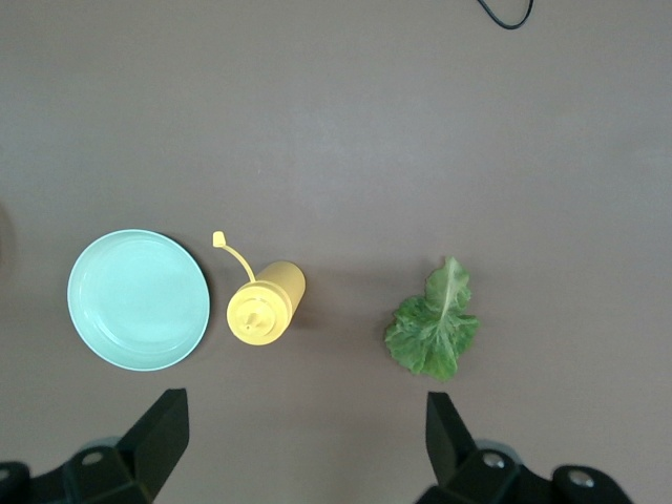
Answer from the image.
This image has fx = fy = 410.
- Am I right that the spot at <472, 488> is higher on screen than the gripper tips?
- no
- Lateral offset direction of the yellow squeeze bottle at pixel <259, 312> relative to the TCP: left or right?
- left
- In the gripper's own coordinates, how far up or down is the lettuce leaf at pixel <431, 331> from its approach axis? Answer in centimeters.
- down: 9.0 cm
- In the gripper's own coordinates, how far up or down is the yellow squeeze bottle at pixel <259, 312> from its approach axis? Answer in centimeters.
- down: 2.4 cm
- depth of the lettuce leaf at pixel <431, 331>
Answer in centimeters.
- 55.0 cm
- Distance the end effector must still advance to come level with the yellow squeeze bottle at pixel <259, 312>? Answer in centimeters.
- 22.9 cm
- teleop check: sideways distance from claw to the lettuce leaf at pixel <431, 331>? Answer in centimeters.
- right: 13.9 cm
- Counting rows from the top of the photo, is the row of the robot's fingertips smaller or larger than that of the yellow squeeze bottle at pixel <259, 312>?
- larger
